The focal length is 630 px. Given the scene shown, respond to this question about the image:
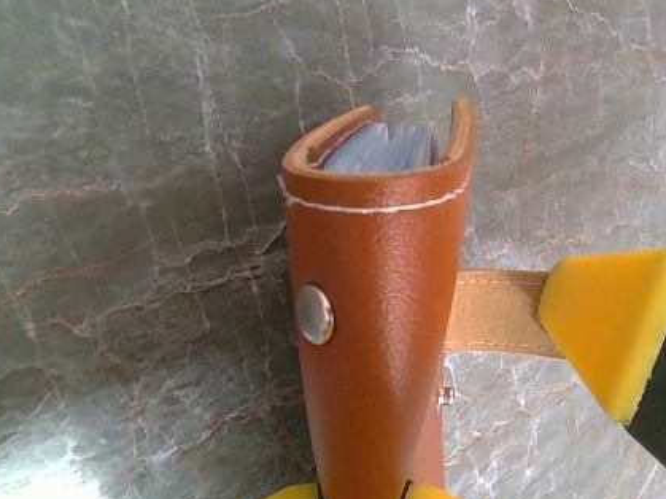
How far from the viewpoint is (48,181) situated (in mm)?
98

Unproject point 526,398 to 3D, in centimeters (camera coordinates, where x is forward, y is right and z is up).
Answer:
(20.7, 6.6, -5.1)

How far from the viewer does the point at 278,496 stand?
0.283 ft

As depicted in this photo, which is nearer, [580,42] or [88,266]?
[88,266]

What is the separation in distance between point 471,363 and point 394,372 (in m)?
0.12

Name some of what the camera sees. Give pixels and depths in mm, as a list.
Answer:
- tan strap [498, 313]: 145 mm
- reddish-brown card holder [379, 294]: 62 mm

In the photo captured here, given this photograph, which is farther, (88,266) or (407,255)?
(88,266)

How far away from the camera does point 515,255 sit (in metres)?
0.19

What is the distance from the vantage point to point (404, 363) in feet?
0.21

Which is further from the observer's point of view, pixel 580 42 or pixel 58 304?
pixel 580 42

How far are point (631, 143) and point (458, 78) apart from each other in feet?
0.34

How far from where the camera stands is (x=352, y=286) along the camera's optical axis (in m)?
0.06

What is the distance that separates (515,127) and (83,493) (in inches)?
5.55

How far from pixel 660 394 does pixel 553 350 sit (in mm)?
35

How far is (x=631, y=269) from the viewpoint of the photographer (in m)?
0.12

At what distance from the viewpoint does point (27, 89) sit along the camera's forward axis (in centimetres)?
9.5

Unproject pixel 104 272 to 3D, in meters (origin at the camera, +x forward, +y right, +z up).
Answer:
(0.106, -0.038, -0.004)

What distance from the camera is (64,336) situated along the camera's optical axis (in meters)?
0.10
